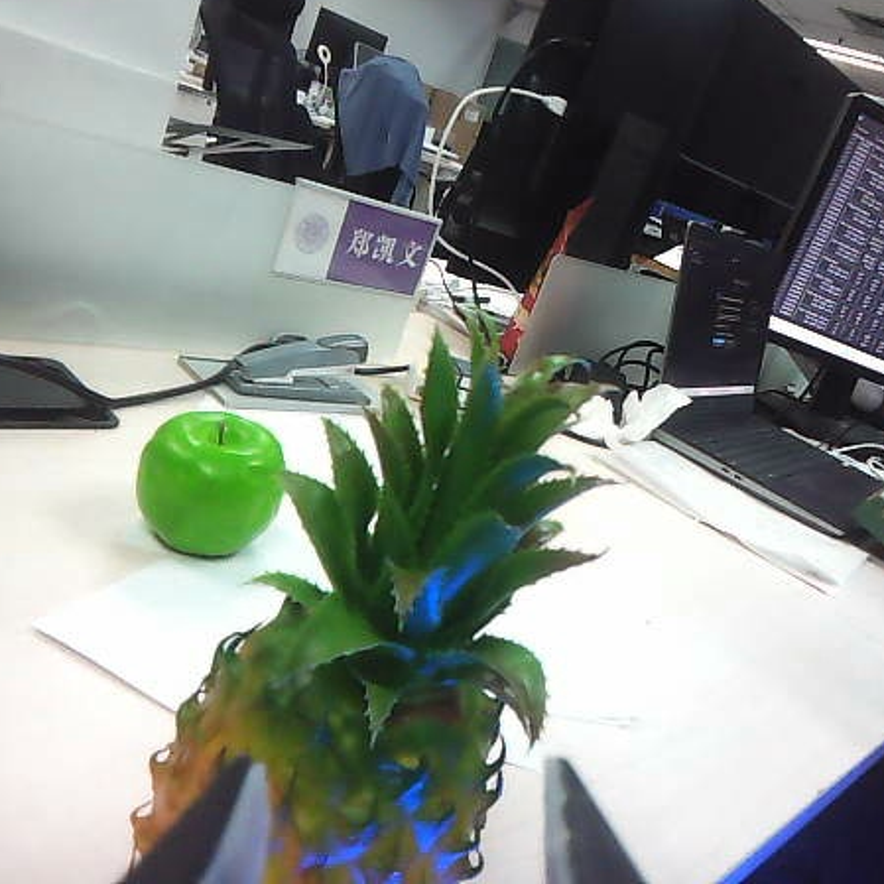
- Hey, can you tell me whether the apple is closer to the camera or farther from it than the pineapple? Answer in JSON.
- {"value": "farther"}
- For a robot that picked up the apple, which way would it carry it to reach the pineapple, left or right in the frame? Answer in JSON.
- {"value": "right"}
